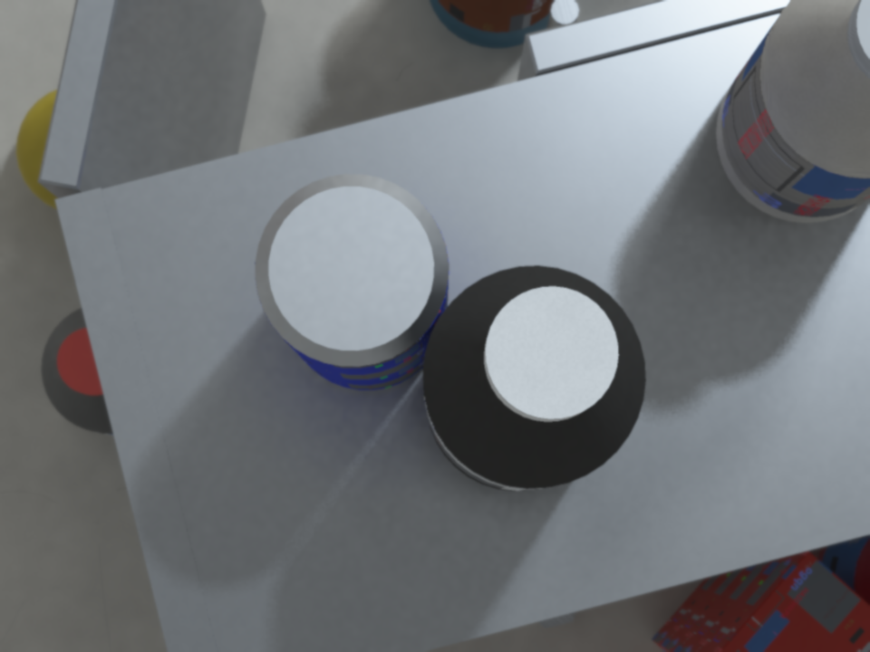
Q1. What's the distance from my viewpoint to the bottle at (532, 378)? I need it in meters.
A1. 0.494 m

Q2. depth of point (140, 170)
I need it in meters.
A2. 0.850 m

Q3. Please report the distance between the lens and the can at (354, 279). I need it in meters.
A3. 0.594 m

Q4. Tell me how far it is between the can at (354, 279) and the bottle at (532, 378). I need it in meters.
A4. 0.111 m

